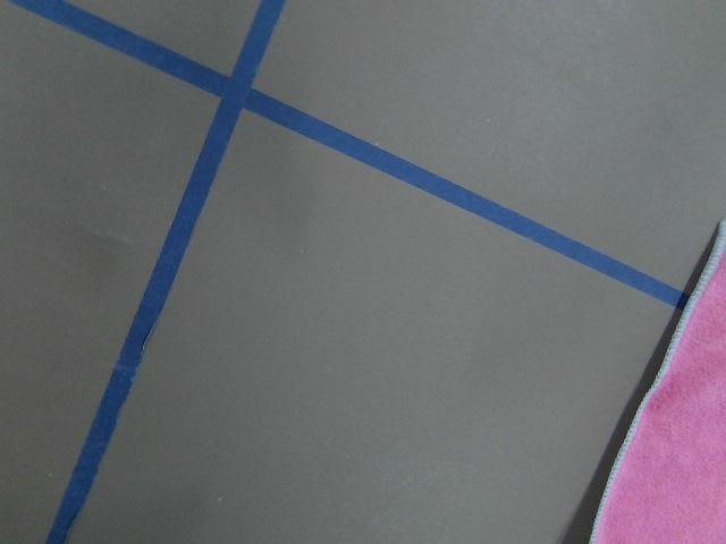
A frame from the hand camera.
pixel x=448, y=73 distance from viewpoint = 27 cm
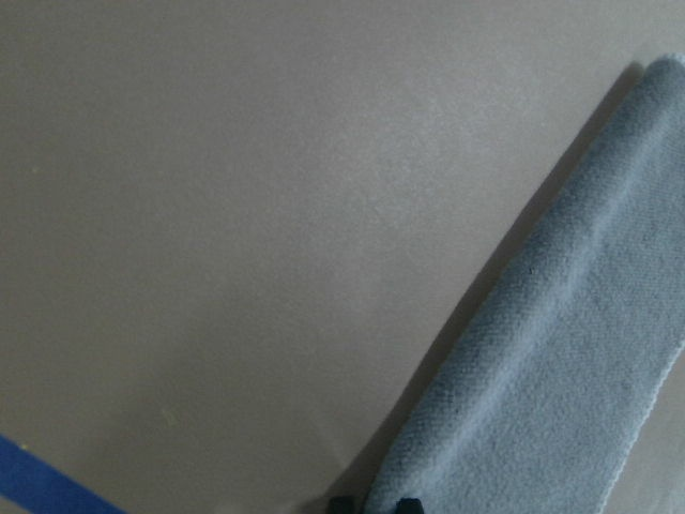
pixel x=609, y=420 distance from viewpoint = 22 cm
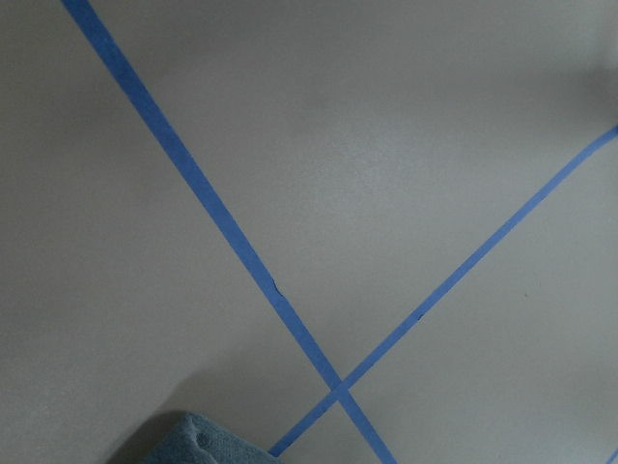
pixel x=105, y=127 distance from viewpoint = 22 cm
